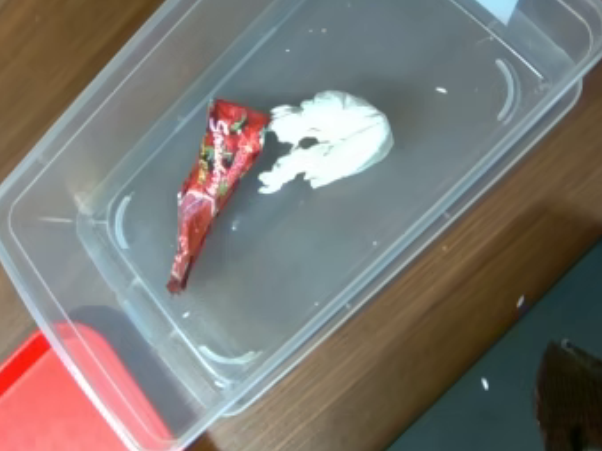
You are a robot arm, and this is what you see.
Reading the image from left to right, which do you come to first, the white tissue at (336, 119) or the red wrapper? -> The red wrapper.
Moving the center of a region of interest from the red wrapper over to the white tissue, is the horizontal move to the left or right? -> Right.
